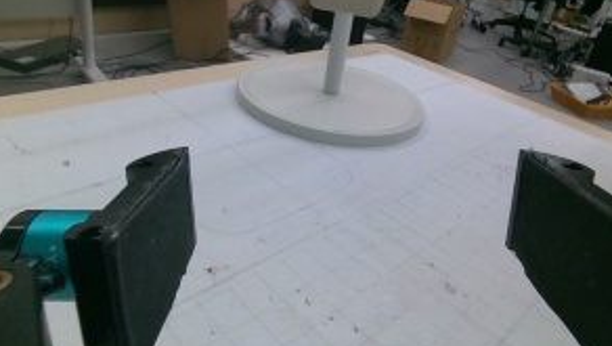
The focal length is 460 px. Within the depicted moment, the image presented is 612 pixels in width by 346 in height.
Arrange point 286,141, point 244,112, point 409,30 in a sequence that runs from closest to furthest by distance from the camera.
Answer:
point 286,141
point 244,112
point 409,30

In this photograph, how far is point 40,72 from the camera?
1.953m

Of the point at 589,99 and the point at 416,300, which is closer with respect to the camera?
the point at 416,300

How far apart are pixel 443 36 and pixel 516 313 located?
292.1cm

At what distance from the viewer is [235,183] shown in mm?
345

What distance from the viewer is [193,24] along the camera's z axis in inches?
87.47

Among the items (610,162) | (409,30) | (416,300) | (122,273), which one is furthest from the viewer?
(409,30)

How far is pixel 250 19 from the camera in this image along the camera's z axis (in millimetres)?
2567

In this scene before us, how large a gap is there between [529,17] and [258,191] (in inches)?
185.53

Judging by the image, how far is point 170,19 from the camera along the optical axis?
2190 millimetres

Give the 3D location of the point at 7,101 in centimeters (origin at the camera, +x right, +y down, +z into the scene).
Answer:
(-27.2, -6.5, 40.8)

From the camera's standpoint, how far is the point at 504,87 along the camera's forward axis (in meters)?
2.732

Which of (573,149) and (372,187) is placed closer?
(372,187)

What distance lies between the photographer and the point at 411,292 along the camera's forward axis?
0.897 ft

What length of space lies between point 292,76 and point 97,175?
10.36 inches

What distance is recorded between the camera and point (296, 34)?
8.295 feet

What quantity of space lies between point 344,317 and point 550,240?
0.580ft

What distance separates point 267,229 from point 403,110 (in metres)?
0.251

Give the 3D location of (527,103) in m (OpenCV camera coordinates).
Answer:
(0.310, -0.097, 0.629)

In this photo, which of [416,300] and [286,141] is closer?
[416,300]

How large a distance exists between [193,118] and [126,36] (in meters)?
2.381

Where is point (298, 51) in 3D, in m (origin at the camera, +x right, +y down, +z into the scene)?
(-0.041, -0.693, 2.553)

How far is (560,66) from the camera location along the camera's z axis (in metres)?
3.136
